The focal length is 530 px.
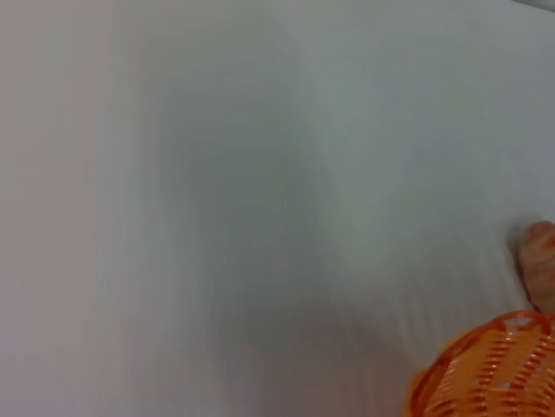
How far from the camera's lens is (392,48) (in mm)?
358

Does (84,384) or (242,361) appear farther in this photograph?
(242,361)

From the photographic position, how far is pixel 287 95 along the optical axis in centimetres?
29.2

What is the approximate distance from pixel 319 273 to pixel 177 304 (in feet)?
0.252

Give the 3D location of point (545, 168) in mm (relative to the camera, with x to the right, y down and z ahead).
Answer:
(209, -32, 409)

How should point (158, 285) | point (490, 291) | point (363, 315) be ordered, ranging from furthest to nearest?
point (490, 291)
point (363, 315)
point (158, 285)

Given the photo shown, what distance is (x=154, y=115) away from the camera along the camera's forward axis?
0.796 feet

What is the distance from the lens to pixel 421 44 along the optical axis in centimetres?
37.9

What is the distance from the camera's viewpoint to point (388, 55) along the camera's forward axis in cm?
35.4

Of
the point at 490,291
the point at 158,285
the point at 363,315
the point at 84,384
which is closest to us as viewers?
the point at 84,384

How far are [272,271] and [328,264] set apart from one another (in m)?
0.034

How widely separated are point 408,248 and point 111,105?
0.175 metres

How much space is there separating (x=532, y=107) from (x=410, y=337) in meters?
0.255

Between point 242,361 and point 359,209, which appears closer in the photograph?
point 242,361

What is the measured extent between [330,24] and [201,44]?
10.0cm

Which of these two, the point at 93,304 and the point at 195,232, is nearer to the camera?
the point at 93,304

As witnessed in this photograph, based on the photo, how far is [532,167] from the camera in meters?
0.400

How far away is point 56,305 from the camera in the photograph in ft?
0.632

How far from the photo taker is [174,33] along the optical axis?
26.5 cm

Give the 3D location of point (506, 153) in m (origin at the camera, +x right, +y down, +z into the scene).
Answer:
(0.170, -0.042, 0.388)

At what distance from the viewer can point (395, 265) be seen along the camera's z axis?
0.290 metres

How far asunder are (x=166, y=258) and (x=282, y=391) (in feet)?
0.248

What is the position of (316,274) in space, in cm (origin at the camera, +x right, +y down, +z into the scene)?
(2.2, 3.1, 25.9)
